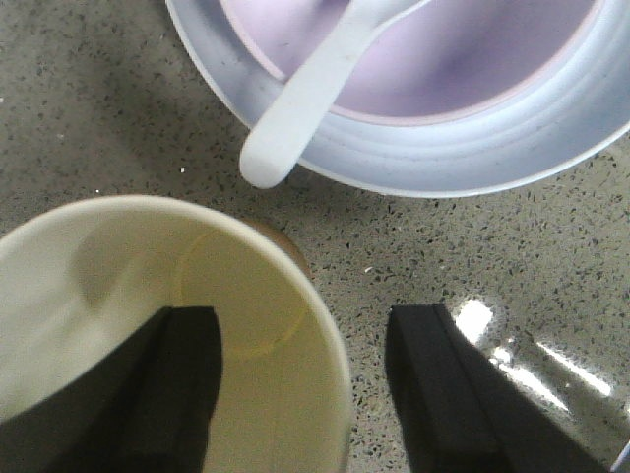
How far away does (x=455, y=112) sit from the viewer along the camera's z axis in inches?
6.76

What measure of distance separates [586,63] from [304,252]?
0.481ft

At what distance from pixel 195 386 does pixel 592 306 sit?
211 millimetres

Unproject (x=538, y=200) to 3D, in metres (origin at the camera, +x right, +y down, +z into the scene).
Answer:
(0.109, -0.008, 0.226)

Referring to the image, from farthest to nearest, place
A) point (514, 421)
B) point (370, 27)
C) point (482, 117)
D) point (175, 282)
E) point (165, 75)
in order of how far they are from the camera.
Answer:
1. point (165, 75)
2. point (482, 117)
3. point (175, 282)
4. point (370, 27)
5. point (514, 421)

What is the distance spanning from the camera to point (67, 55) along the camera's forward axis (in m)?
0.24

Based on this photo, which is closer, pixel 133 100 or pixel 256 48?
pixel 256 48

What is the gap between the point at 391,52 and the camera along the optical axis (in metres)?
0.21

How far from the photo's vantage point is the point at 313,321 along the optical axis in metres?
0.16

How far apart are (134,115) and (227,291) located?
10.5 cm

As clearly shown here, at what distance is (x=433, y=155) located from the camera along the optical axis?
0.21m

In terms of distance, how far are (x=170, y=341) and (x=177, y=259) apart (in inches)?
3.78

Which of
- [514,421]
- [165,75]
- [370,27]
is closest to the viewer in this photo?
[514,421]

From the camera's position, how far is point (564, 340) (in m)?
0.23

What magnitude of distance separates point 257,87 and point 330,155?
1.67 inches

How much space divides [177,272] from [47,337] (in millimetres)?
57

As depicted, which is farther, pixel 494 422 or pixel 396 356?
pixel 396 356

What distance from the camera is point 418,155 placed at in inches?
8.29

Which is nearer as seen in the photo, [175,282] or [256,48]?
[256,48]

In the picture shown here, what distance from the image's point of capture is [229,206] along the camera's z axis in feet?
0.77

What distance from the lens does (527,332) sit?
23.0 cm

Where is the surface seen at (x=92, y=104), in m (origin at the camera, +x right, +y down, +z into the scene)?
(-0.102, -0.055, 0.239)

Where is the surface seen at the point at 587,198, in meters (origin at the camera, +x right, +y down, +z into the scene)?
(0.130, -0.009, 0.225)
